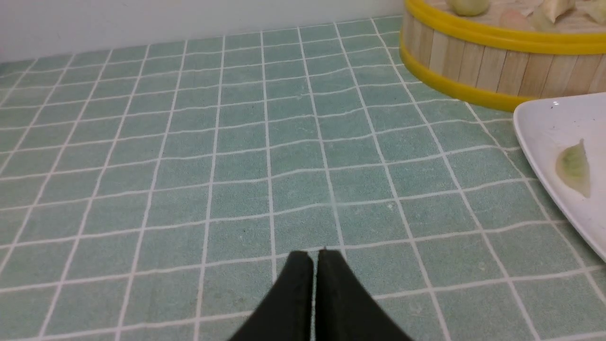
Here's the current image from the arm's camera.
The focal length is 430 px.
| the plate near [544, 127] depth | 34.8 cm. |
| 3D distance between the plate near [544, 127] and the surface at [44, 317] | 38.5 cm. |
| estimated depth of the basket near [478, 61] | 37.6 cm. |
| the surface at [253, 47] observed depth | 51.9 cm. |
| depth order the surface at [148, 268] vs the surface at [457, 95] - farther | The surface at [457, 95]. |
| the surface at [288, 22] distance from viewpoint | 55.2 cm. |
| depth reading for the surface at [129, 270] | 28.6 cm. |
